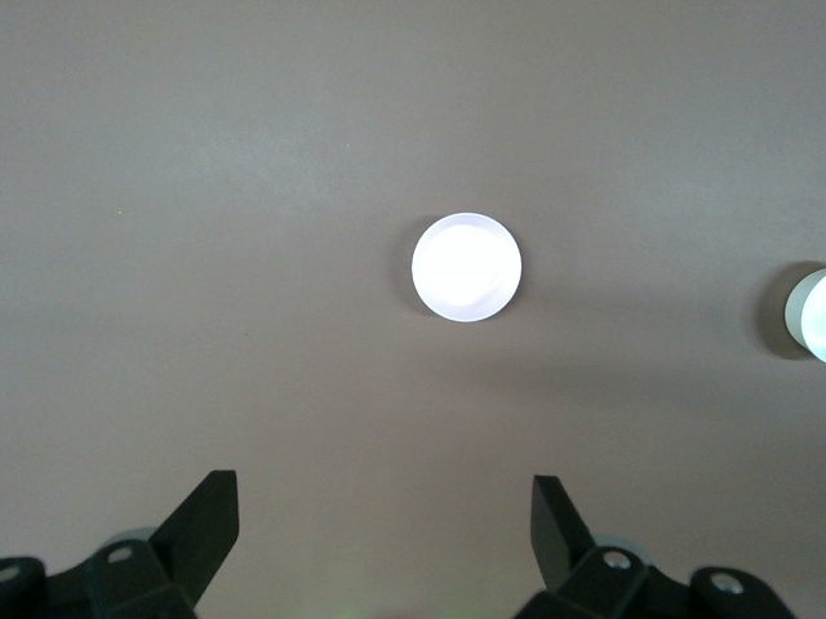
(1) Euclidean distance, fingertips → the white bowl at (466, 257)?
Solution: 43.3 cm
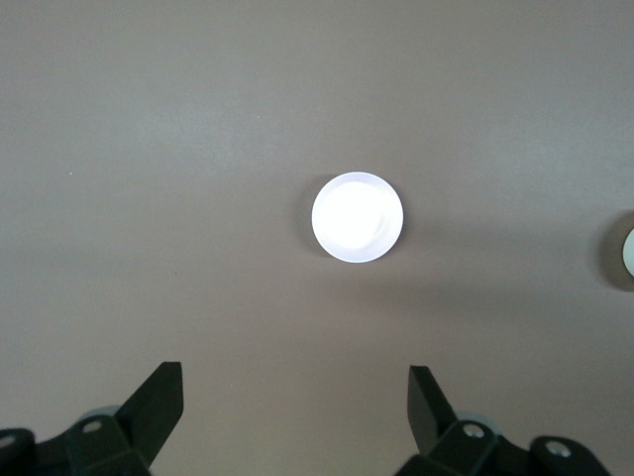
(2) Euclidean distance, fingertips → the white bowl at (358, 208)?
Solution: 38.3 cm
